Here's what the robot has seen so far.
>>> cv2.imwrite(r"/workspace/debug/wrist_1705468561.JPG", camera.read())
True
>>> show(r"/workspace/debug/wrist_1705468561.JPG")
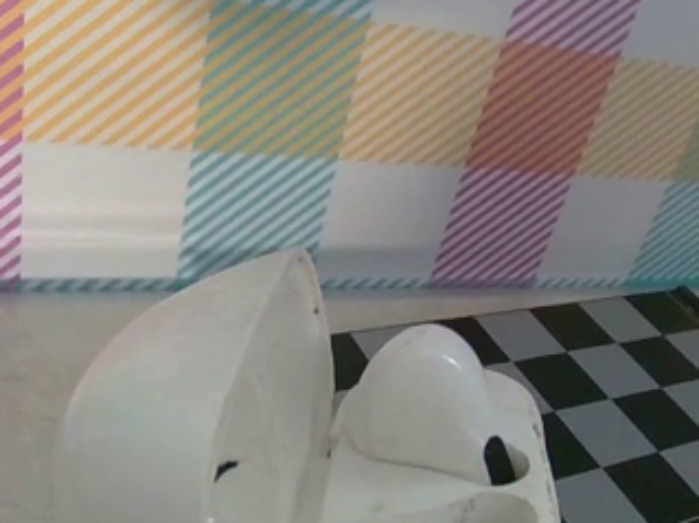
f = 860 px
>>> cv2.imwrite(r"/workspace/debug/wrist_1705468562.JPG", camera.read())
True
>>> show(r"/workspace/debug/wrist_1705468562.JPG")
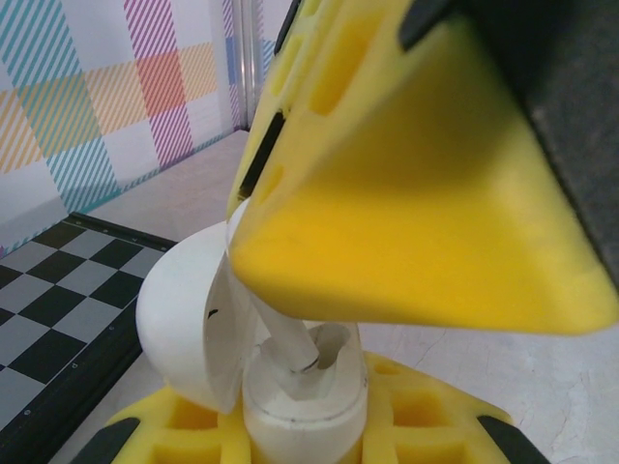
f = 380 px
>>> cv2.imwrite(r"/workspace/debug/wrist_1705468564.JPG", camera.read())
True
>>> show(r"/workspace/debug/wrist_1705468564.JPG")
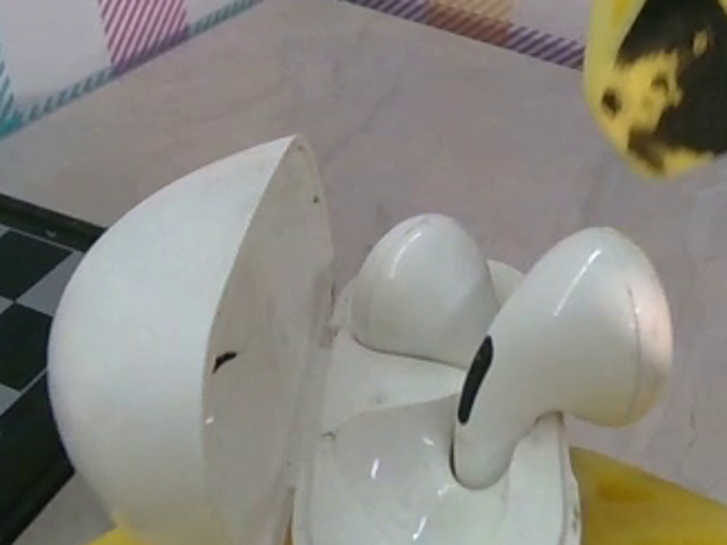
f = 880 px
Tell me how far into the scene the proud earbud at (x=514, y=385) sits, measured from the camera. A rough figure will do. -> 6 cm
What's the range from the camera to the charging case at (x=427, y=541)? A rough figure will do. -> 6 cm
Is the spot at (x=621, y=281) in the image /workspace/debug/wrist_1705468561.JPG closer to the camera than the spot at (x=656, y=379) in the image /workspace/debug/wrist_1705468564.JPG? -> nope
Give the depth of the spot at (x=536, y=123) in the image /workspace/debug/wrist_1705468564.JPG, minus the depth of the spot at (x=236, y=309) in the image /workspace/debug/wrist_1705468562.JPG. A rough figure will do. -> 55 cm
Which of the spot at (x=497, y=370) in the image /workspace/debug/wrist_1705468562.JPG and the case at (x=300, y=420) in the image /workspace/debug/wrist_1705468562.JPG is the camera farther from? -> the spot at (x=497, y=370) in the image /workspace/debug/wrist_1705468562.JPG
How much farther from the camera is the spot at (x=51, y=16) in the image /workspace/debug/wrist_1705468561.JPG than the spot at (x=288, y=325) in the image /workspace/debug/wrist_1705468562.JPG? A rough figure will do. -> 38 cm
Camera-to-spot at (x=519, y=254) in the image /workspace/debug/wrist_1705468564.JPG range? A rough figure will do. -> 50 cm
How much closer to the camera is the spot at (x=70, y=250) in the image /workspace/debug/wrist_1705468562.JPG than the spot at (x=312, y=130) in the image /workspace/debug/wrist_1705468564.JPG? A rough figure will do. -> 21 cm
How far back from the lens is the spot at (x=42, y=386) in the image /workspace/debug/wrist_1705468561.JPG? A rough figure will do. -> 43 cm
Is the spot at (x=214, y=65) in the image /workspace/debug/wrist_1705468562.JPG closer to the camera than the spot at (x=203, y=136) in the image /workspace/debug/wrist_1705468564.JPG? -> nope
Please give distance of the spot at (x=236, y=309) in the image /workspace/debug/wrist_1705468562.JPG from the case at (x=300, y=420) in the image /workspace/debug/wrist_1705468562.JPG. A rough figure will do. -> 2 cm
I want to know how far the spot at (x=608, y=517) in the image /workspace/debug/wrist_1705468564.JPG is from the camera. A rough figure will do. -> 7 cm
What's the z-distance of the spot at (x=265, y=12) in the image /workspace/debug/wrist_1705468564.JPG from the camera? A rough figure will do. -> 75 cm
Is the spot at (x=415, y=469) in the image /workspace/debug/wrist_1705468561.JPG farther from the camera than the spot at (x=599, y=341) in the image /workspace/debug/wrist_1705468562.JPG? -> nope
